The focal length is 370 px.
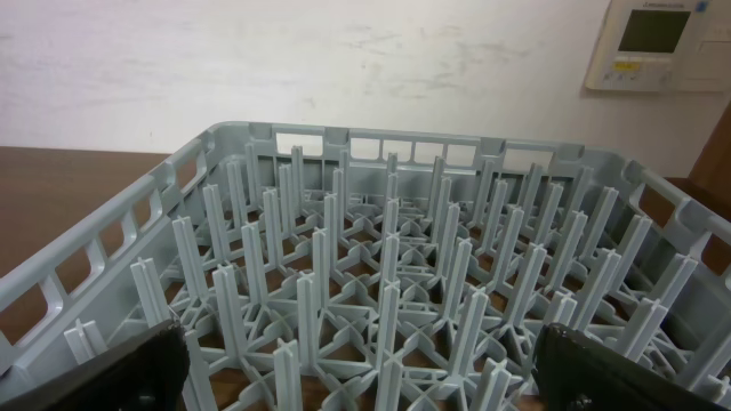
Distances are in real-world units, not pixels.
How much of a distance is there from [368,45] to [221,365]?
45.9 cm

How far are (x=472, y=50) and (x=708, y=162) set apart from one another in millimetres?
439

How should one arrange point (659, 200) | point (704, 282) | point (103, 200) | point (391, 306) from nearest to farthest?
1. point (391, 306)
2. point (704, 282)
3. point (659, 200)
4. point (103, 200)

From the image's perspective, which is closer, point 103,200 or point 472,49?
point 103,200

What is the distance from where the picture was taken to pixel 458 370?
0.853 feet

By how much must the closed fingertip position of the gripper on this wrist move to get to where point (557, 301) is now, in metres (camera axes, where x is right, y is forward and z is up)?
(0.121, 0.133, -0.025)

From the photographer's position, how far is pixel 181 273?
13.47 inches

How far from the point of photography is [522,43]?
535mm

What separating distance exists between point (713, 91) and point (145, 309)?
2.583 ft

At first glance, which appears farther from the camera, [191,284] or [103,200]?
[103,200]

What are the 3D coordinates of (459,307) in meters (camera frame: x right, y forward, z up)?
(0.081, 0.310, -0.086)

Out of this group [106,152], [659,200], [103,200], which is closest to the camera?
[659,200]

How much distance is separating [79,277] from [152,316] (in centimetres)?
16.2

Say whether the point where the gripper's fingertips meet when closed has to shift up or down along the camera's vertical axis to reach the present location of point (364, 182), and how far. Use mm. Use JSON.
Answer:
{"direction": "up", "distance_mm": 64}

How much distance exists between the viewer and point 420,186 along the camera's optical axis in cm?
46.9

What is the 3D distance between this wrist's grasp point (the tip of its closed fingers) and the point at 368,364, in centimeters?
19.0

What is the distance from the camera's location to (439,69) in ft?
1.820

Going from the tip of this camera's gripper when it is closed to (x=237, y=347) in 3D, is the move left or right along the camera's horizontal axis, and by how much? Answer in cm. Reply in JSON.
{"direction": "left", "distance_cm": 8.8}

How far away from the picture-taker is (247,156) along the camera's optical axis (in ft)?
1.530

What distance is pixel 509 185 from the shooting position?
1.527 ft

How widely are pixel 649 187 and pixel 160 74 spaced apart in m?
0.668

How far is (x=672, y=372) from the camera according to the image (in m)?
0.275

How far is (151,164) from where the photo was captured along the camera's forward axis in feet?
1.921

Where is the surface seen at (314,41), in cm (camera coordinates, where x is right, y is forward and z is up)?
(-6.9, 53.9, 23.8)

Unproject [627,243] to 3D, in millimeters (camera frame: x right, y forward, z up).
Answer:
(236, 327, -35)

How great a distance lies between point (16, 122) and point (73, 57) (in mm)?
166
